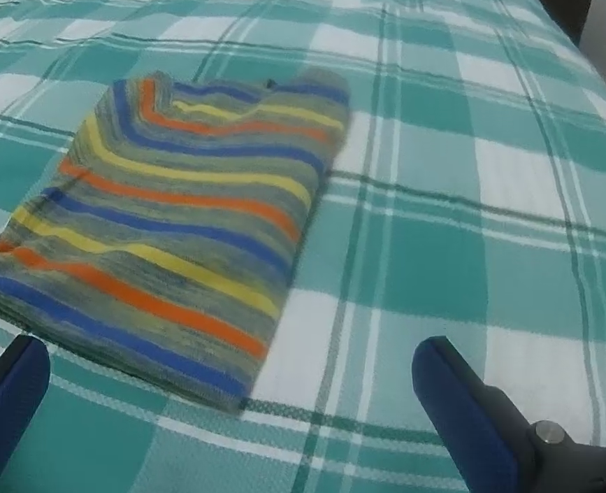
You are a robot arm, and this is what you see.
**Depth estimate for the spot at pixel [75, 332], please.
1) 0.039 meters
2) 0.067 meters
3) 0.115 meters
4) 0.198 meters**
4)

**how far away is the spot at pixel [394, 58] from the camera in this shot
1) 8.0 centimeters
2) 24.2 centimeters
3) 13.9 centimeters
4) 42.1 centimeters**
4)

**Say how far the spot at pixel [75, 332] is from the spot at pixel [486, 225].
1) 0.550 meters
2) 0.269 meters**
2)

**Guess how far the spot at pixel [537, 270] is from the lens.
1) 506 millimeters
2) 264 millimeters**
2)

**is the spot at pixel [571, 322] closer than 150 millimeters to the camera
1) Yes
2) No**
2)

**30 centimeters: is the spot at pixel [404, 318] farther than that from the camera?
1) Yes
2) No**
2)

